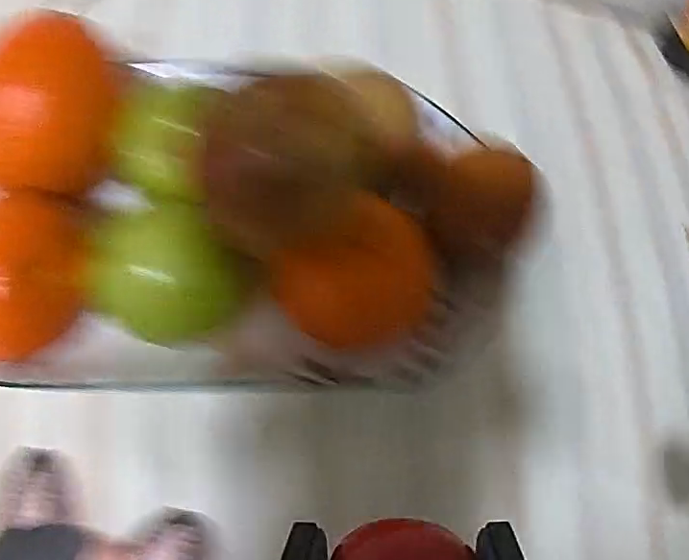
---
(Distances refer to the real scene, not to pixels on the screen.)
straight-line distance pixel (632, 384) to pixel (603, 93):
227 millimeters
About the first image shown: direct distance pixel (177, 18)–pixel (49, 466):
277 millimeters
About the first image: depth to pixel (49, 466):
234 millimeters
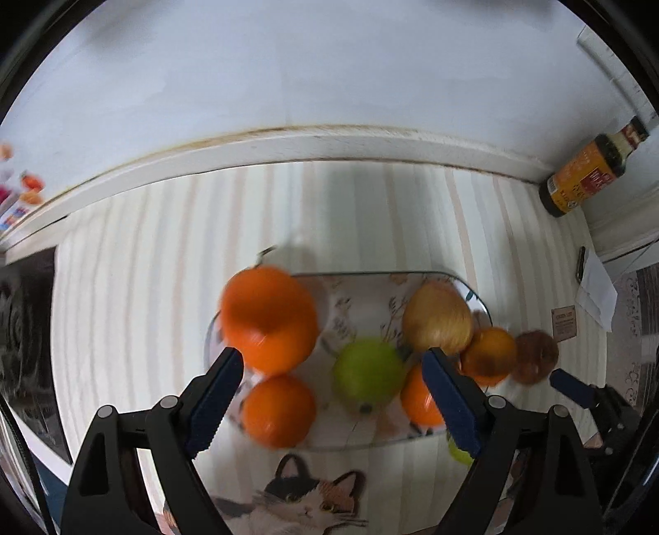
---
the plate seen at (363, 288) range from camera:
243 millimeters
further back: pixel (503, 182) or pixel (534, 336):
pixel (503, 182)
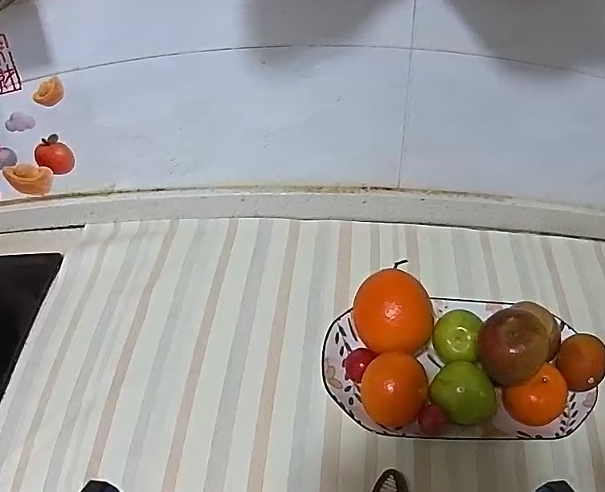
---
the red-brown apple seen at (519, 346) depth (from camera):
368 millimeters
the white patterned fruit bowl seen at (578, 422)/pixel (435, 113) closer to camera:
the white patterned fruit bowl seen at (578, 422)
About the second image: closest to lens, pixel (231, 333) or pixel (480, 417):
pixel (480, 417)
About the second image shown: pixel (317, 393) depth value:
223 millimeters
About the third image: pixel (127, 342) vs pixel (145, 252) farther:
pixel (145, 252)
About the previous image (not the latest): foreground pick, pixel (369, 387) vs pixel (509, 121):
pixel (369, 387)
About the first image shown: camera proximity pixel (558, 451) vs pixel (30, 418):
pixel (30, 418)
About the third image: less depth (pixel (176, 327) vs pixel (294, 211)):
pixel (176, 327)
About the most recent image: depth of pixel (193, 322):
527 millimeters
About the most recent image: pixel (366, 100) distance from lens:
529 millimeters
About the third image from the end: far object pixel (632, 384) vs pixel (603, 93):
pixel (603, 93)
